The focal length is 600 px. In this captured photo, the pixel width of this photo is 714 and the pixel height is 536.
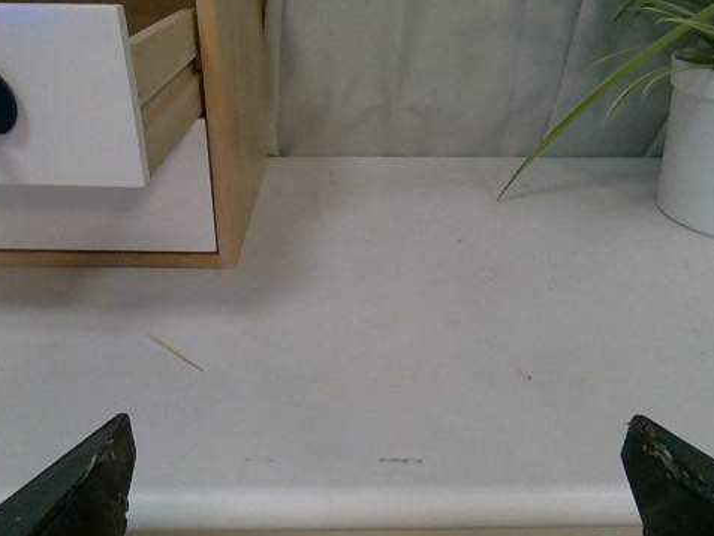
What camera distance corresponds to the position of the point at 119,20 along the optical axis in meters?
0.237

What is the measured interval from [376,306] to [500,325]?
0.082m

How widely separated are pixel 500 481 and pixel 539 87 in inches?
19.16

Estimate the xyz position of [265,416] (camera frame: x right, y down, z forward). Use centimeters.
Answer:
(-4.8, 7.8, 30.8)

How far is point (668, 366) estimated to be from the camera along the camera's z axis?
1.186ft

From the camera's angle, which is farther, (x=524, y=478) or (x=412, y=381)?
(x=412, y=381)

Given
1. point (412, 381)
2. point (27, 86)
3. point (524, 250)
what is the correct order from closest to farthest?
point (27, 86)
point (412, 381)
point (524, 250)

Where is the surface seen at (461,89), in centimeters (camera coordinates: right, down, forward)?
(11.0, -18.9, 64.6)

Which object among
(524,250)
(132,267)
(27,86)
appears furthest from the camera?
(524,250)

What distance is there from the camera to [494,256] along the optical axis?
48.1 centimetres

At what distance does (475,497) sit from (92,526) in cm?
22.1

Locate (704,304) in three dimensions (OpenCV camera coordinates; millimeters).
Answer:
(240, 26, 425)

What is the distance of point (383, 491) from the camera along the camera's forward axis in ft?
0.881

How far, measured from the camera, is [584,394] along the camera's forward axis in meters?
0.336

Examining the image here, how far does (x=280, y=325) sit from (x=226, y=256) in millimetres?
85

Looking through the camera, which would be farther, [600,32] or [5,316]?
[600,32]

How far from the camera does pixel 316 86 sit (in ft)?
2.070

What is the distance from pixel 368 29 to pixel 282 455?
1.509ft

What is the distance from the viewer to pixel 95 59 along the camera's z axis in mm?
244

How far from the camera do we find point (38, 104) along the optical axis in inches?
9.92

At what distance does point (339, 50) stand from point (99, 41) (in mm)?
402

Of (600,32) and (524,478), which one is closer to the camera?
(524,478)

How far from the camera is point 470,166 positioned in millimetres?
661
